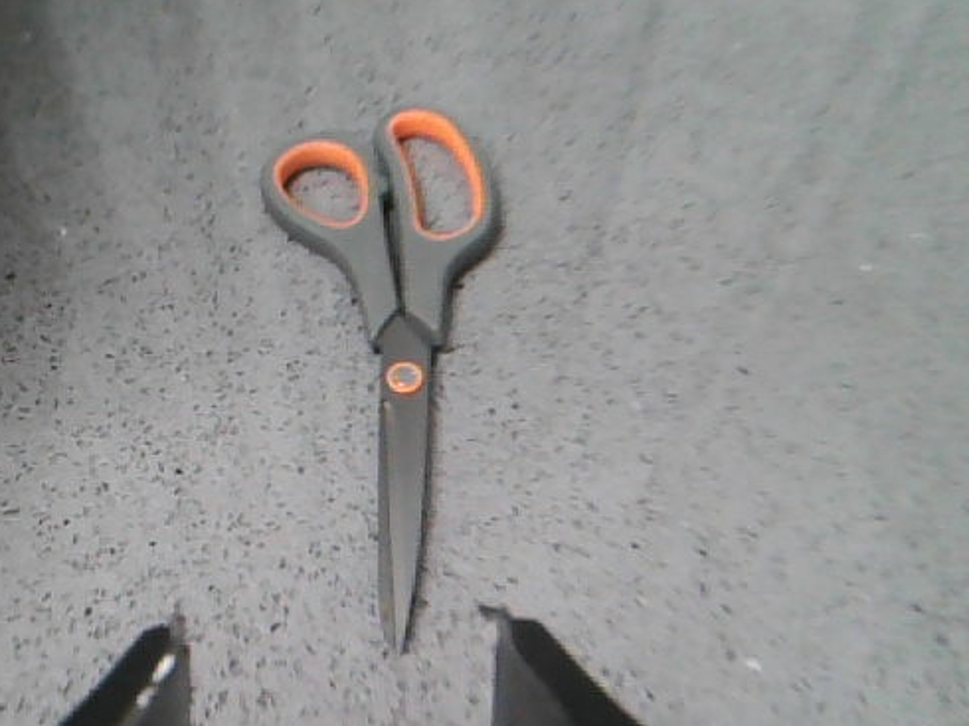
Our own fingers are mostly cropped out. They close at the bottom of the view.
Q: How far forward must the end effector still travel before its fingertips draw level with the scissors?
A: 21.4 centimetres
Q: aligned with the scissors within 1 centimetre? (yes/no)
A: No
